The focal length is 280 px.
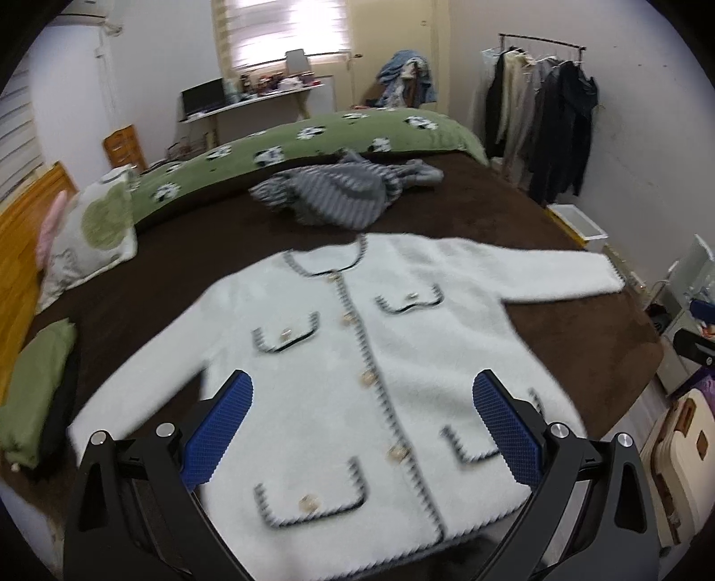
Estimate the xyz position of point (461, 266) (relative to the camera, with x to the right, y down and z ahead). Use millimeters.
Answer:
(199, -57, 502)

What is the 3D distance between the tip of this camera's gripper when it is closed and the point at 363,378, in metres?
0.24

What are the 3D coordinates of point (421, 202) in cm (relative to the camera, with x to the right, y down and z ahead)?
(17.2, -25.7, 70.9)

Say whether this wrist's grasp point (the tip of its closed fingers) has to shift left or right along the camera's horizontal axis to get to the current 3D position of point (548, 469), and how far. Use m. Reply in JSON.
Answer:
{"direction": "right", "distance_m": 0.051}

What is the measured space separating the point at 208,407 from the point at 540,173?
1455mm

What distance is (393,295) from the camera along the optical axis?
0.47m

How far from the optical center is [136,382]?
35.3 cm

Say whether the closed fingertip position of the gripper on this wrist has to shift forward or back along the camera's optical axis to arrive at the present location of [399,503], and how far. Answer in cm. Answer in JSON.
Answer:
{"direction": "forward", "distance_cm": 10.7}

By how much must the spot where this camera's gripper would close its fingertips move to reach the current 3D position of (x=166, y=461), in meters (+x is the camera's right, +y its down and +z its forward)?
(-0.051, 0.009, -0.082)

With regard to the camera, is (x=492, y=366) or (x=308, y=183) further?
(x=308, y=183)

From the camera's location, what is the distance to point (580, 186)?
1113 millimetres

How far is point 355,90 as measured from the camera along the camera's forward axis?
187.1 cm

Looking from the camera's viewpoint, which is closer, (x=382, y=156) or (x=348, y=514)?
(x=348, y=514)

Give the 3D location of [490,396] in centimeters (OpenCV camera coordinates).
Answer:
(5.1, 3.9, 9.2)

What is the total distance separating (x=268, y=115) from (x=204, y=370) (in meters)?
2.14

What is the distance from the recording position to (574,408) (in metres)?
0.27

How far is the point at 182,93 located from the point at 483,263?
2.47 m

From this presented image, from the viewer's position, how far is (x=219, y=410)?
79 mm

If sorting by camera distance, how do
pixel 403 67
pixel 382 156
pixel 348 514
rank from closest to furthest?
pixel 348 514 → pixel 382 156 → pixel 403 67

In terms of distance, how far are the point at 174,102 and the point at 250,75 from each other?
68.0cm

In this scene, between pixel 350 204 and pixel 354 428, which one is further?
pixel 350 204

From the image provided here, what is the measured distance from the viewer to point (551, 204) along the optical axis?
117.6 centimetres

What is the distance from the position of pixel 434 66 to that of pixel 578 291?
2.50 meters

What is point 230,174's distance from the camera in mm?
772

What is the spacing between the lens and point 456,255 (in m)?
0.52

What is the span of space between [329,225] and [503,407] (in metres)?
0.62

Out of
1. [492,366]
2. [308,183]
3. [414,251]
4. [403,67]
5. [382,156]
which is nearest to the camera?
[492,366]
